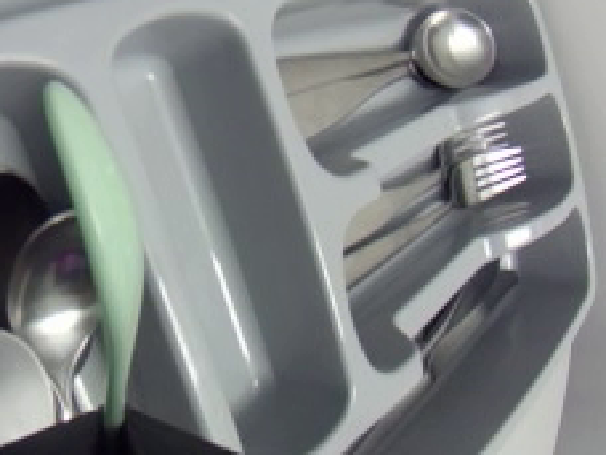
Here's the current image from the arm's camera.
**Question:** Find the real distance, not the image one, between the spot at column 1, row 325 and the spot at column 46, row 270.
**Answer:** Approx. 16 millimetres.

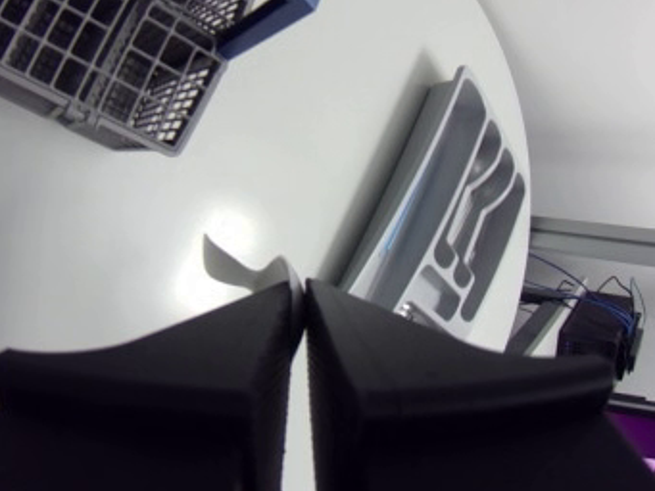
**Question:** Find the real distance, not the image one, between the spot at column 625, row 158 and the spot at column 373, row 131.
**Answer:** Approx. 715 millimetres.

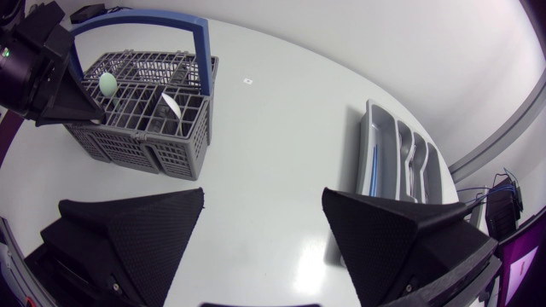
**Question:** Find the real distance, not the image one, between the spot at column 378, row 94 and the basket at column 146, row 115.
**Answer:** Approx. 627 millimetres.

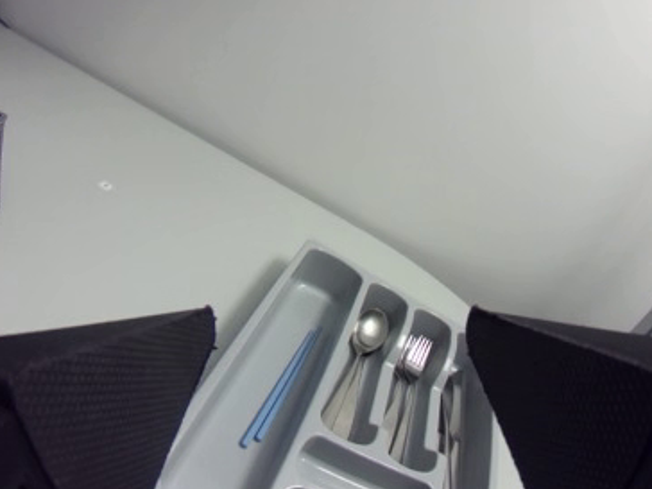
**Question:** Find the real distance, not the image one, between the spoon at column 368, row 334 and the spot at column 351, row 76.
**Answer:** Approx. 405 millimetres.

